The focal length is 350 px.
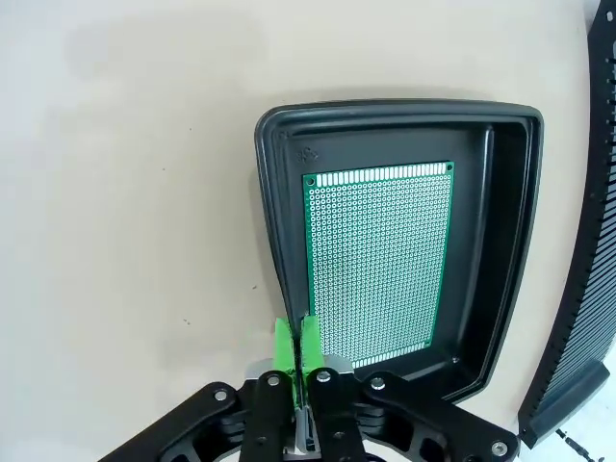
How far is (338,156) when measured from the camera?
0.455 feet

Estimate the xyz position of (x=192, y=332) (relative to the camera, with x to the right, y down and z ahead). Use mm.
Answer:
(-54, 46, 155)

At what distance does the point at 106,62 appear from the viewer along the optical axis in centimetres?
10.2

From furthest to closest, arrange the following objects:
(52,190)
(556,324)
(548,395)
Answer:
1. (548,395)
2. (556,324)
3. (52,190)

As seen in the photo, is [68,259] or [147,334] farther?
[147,334]

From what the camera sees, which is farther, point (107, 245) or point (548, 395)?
point (548, 395)

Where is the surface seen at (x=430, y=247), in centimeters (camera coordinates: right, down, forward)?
(6.2, 0.6, 17.0)

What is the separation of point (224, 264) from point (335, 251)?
4.9 cm

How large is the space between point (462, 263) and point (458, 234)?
20mm

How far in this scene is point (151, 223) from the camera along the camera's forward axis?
0.131 metres

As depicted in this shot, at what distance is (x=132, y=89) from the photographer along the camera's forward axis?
110 millimetres

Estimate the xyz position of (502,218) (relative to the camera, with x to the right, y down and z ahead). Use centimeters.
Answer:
(10.5, -0.9, 16.7)

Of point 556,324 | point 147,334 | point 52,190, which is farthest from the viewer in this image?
point 556,324

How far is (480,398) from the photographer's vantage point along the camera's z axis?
272 mm

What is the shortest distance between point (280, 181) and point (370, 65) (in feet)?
0.218

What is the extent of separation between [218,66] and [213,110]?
0.66 inches

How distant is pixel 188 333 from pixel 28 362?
0.095m

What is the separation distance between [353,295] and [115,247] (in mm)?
110

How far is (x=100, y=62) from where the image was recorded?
0.333 ft

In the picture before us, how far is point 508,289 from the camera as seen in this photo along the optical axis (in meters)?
0.174

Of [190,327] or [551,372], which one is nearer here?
[190,327]

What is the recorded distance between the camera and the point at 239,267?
15.0cm

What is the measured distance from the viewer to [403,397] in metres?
0.091
